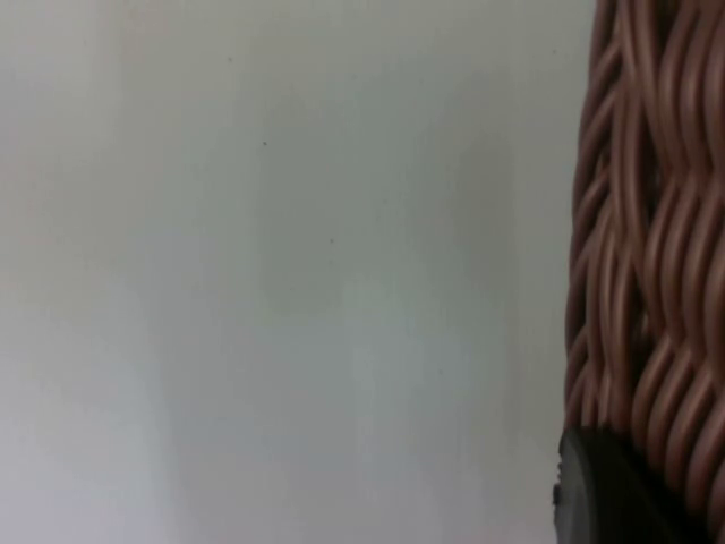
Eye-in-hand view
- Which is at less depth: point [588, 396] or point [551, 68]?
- Point [588, 396] is closer to the camera.
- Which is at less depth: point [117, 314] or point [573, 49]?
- Point [117, 314] is closer to the camera.
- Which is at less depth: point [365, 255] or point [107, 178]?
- Point [107, 178] is closer to the camera.
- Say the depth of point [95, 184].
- Point [95, 184] sits about 17.4 cm away.
